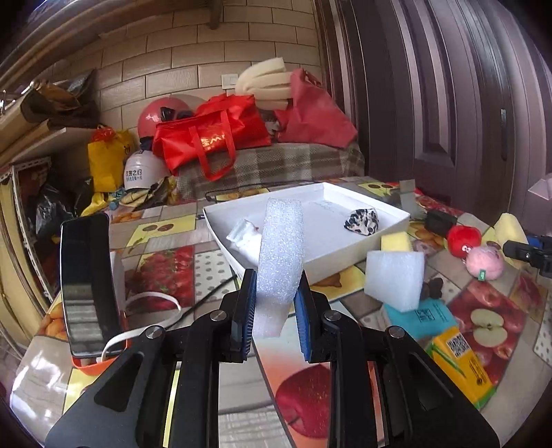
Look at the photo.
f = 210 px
Operator: What is the distance between the teal tissue pack at 426,317 and the surface at 264,204, measured point to point, in centimetres?
Robot: around 36.9 centimetres
Operator: camera to the black-and-white cloth at 362,222 distance pls
Give it in centimetres.
Robot: around 32.8 centimetres
Operator: From this vantage point, how far off is the white foam block at 393,279, in centimetres?
Robot: around 16.2 centimetres
Operator: Which is at a greater distance from the camera, the white packet at 243,236 or the teal tissue pack at 426,317?
Robot: the white packet
Operator: Which lies at the greater depth: the surface at 454,229 or the surface at 264,204?
Robot: the surface at 264,204
